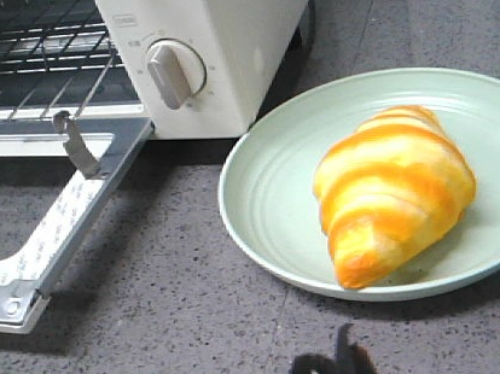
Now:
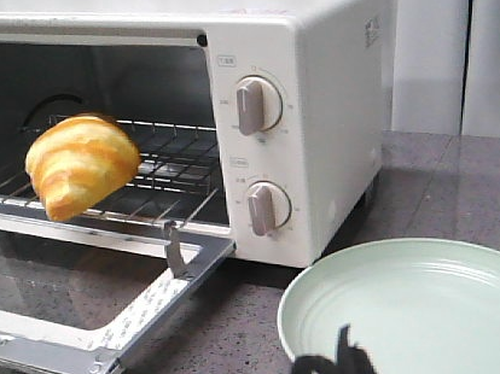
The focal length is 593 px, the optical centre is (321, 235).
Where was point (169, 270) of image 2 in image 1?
[79, 171]
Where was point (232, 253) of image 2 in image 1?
[152, 135]
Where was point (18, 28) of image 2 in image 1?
out of view
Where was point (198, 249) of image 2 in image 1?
[110, 137]
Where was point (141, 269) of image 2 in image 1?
[56, 171]
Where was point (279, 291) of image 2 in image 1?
[218, 168]
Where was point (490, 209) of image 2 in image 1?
[446, 21]
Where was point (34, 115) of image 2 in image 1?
out of view
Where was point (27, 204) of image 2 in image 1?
out of view
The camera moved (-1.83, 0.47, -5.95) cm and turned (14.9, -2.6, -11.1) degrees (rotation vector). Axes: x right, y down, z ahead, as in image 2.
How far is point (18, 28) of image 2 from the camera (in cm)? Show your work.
Match in image 1: out of view, so can't triangulate
Estimated depth: about 42.0 cm
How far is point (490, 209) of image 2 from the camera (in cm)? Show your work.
Match in image 1: (446, 21)
Lens distortion: small
Corrected for the turn = (446, 21) rotated by (-14.9, 2.6, 11.1) degrees = (490, 210)
Shift in y = 210 - 209 = 1 px, too small to triangulate
Estimated depth: about 58.3 cm
